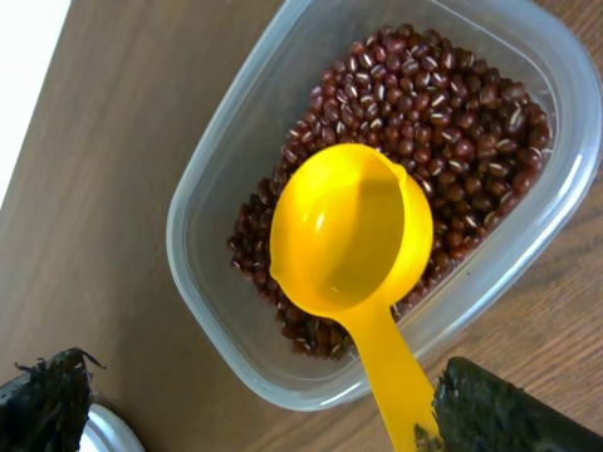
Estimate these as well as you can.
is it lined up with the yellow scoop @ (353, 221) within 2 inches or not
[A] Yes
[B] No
A
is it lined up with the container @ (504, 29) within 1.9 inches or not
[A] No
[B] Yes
A
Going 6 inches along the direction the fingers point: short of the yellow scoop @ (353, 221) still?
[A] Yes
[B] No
B
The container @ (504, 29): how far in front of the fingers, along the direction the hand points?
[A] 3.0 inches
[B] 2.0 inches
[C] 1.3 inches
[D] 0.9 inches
B
